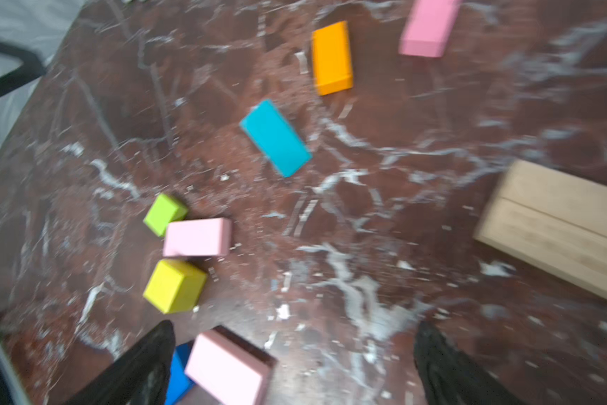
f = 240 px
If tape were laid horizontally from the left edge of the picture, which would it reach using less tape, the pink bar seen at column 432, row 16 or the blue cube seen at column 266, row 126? The blue cube.
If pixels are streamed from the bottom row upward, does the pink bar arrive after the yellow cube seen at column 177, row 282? Yes.
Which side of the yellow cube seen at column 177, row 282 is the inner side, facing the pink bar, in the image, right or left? Right.
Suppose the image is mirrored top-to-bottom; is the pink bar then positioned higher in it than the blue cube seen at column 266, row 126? No.
